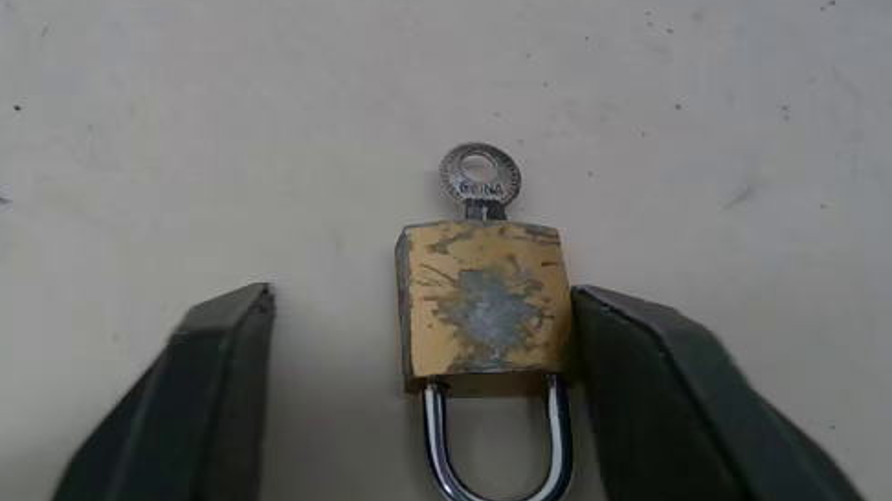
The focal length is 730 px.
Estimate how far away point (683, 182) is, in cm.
11.6
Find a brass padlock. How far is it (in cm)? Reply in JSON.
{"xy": [485, 312], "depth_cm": 9.3}
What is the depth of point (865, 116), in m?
0.126
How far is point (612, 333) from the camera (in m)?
0.092
